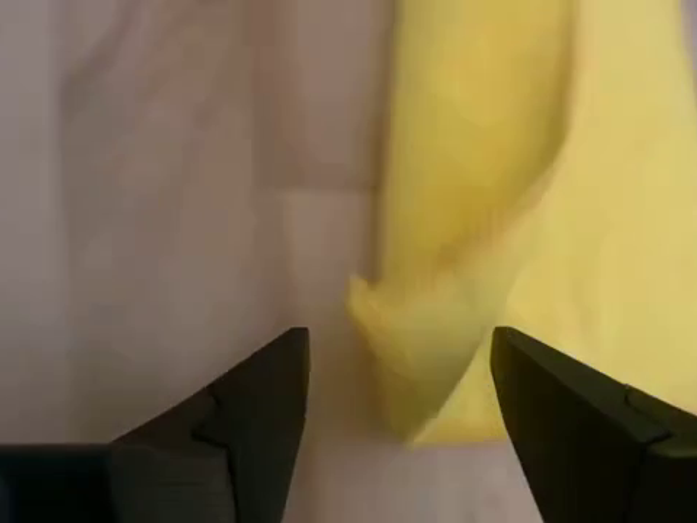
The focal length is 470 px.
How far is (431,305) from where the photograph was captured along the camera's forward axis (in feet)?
0.441

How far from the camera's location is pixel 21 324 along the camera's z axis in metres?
0.093

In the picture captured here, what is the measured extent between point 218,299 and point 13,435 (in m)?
0.046

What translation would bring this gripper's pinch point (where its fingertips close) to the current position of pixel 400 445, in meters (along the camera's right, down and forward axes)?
(0.000, 0.030, 0.017)

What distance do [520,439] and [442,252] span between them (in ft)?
0.220

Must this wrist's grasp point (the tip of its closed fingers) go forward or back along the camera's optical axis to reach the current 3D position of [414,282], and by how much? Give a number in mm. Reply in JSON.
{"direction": "forward", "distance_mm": 28}

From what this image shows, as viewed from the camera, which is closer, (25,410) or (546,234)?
(25,410)

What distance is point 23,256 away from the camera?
0.096 meters

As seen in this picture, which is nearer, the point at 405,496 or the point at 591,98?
the point at 405,496

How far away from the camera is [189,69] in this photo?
123 millimetres

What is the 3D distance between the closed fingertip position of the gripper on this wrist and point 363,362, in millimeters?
21

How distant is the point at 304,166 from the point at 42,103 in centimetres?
6.2

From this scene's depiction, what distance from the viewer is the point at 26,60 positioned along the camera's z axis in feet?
0.345

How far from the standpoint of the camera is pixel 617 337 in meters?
0.178

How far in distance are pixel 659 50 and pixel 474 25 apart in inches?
5.92

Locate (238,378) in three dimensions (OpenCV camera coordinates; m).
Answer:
(-0.018, 0.019, 0.077)

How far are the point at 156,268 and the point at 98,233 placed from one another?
1.4cm

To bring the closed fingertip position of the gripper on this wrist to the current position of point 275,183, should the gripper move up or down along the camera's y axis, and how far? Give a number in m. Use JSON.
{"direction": "up", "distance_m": 0.040}

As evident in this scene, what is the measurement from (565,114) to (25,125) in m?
0.190

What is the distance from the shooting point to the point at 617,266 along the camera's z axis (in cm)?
18.9

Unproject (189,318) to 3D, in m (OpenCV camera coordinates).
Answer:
(-0.036, 0.013, 0.108)

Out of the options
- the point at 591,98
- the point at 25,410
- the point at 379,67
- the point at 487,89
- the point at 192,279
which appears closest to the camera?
the point at 25,410

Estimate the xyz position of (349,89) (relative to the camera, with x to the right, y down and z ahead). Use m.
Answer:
(0.000, -0.054, 0.147)

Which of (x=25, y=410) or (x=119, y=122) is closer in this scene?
(x=25, y=410)

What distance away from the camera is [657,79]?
0.247 m

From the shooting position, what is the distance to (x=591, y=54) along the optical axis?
22.0 centimetres

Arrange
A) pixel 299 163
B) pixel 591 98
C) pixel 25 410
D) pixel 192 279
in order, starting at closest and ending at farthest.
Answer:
pixel 25 410 < pixel 192 279 < pixel 299 163 < pixel 591 98
